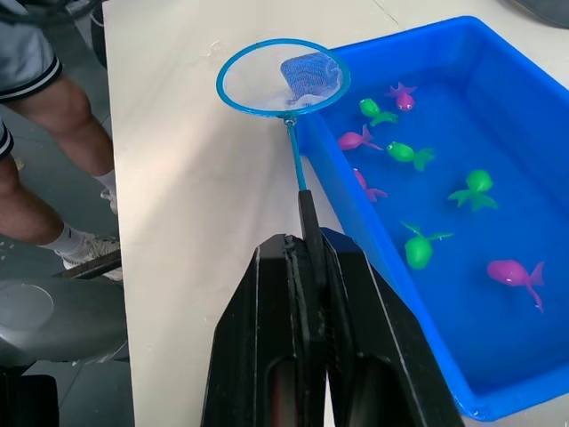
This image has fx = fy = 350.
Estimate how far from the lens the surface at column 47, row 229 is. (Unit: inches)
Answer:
about 34.0 in
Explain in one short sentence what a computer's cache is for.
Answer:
A cache keeps frequently used data close at hand so the computer can get to it faster.
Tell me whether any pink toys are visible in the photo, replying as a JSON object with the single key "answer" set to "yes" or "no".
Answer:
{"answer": "yes"}
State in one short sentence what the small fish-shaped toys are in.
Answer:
The small fish-shaped toys are in the blue bin.
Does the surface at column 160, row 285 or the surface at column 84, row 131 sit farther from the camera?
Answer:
the surface at column 84, row 131
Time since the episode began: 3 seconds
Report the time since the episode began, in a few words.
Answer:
3 seconds
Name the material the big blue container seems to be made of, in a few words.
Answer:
Plastic
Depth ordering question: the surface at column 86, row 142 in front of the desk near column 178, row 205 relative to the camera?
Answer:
no
